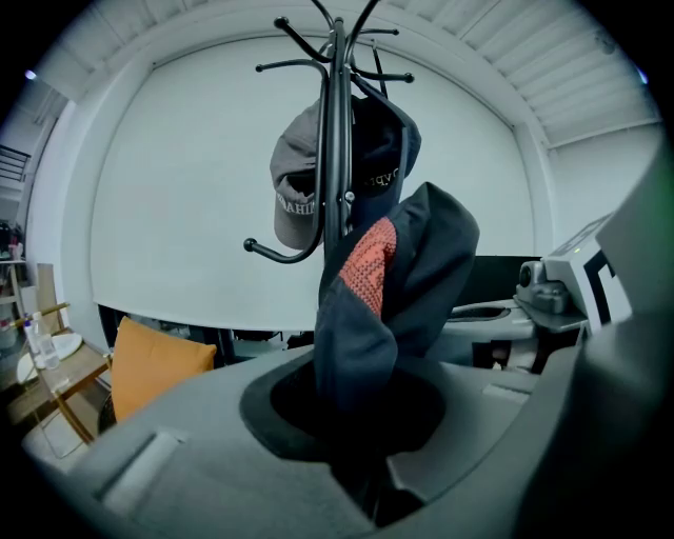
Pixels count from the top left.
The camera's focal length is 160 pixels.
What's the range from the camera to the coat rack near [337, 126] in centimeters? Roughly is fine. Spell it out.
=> sixteen centimetres
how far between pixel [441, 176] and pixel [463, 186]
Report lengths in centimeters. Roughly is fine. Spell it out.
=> seventeen centimetres
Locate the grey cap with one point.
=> [294, 191]
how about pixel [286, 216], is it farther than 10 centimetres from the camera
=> yes
